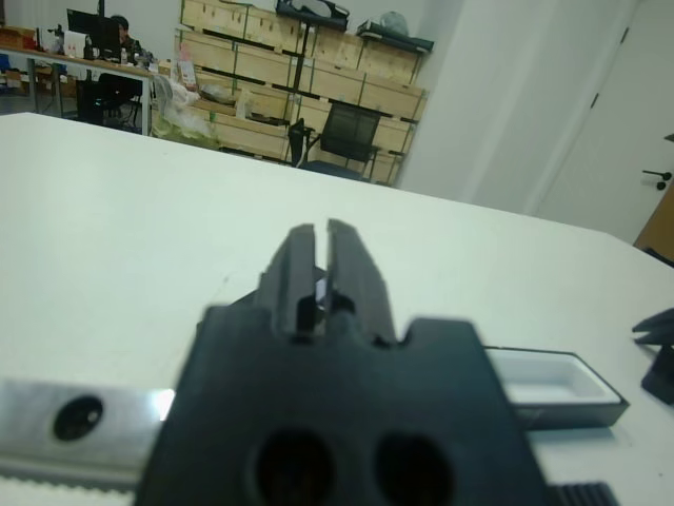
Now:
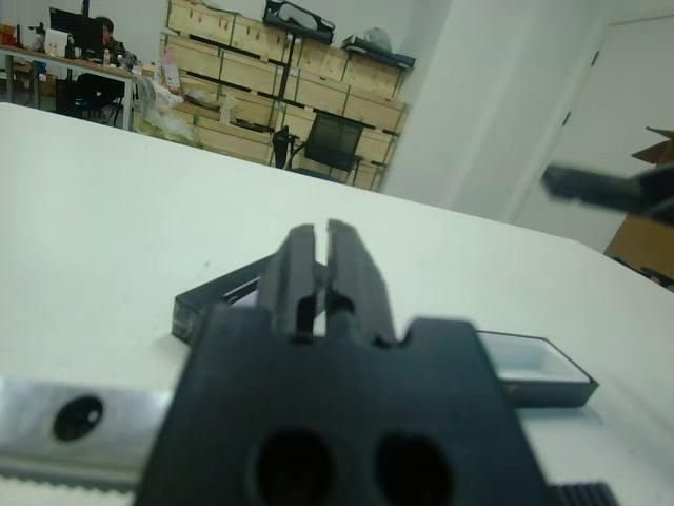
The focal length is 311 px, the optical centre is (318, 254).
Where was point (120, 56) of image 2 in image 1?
[137, 54]
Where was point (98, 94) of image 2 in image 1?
[117, 93]
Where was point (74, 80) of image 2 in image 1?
[93, 81]
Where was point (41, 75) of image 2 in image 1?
[62, 76]
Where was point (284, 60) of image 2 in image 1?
[298, 50]
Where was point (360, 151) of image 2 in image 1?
[377, 141]
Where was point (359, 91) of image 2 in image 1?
[376, 78]
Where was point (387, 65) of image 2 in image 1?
[404, 50]
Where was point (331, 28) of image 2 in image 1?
[345, 15]
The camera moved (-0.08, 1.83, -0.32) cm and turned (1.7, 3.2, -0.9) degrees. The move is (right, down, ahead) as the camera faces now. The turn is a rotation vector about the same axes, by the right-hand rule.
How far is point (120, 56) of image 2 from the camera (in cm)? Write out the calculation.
In image 1: (137, 54)
Lens distortion: small
With the camera's turn undone = (137, 54) rotated by (-1.7, -3.2, 0.9) degrees = (120, 57)
Parallax in y = 57 - 56 = 1 px, too small to triangulate
Depth ≈ 301.4 cm
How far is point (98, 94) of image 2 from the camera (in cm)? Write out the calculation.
In image 1: (117, 93)
Lens distortion: small
With the camera's turn undone = (117, 93) rotated by (-1.7, -3.2, 0.9) degrees = (97, 95)
Parallax in x = 97 - 98 = -1 px, too small to triangulate
Depth ≈ 311.8 cm
